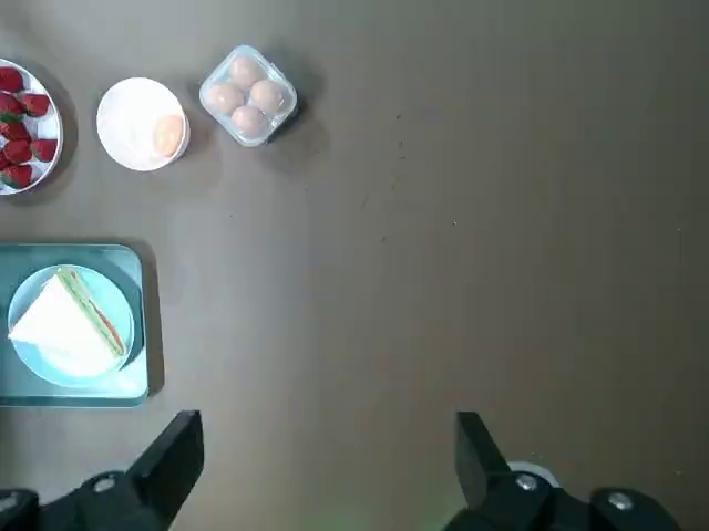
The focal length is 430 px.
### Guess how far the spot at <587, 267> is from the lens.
around 61.7 cm

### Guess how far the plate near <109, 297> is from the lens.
around 62.3 cm

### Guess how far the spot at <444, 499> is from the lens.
around 67.5 cm

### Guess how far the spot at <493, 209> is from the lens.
around 60.9 cm

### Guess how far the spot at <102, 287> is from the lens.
around 62.0 cm

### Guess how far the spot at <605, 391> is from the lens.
around 64.3 cm

